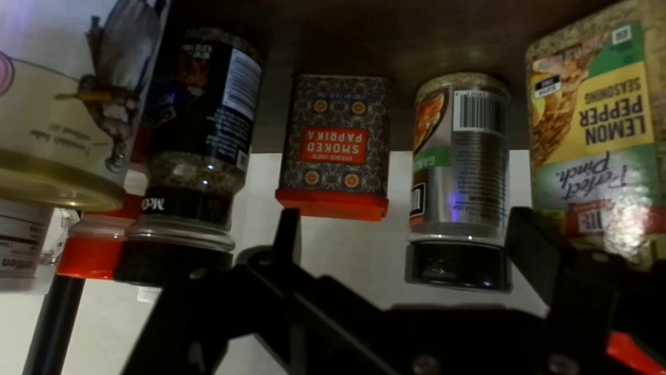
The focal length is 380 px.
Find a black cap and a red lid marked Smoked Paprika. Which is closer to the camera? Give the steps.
Black cap: at (458, 266), depth ≈ 19.6 cm
Red lid marked Smoked Paprika: at (335, 141), depth ≈ 22.0 cm
Depths: 19.6 < 22.0
Closer: black cap
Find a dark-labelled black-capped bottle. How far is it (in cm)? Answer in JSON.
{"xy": [201, 115], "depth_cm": 18.7}
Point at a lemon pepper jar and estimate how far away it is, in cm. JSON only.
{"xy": [593, 115], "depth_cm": 15.6}
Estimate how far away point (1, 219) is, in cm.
16.4
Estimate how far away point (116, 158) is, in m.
0.144
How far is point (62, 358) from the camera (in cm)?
34.7
